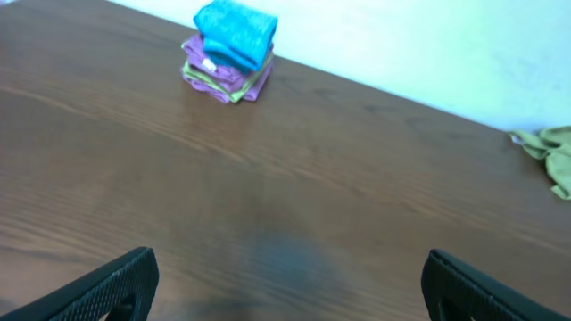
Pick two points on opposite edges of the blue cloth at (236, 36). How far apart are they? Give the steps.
True size ~ 12.1 cm
Edge pixels: (193, 21), (268, 48)
Size in the image = sqrt((268 - 193)**2 + (48 - 21)**2) = 80 px
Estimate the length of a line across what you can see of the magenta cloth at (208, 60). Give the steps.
True size ~ 10.9 cm
Edge pixels: (185, 43), (242, 85)
Size in the image = sqrt((242 - 185)**2 + (85 - 43)**2) = 71 px
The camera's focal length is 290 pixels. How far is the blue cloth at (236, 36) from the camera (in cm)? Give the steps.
Distance = focal length * true size / size in the image = 290 * 12.1 / 80 = 43.9 cm
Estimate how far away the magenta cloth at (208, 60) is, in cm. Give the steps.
Distance = focal length * true size / size in the image = 290 * 10.9 / 71 = 44.5 cm
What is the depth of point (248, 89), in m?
0.502
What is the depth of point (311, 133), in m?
0.504
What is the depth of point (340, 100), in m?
0.604
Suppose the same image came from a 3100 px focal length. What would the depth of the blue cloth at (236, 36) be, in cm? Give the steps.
Distance = focal length * true size / size in the image = 3100 * 12.1 / 80 = 468.9 cm
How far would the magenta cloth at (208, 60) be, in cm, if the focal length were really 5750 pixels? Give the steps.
Distance = focal length * true size / size in the image = 5750 * 10.9 / 71 = 882.7 cm
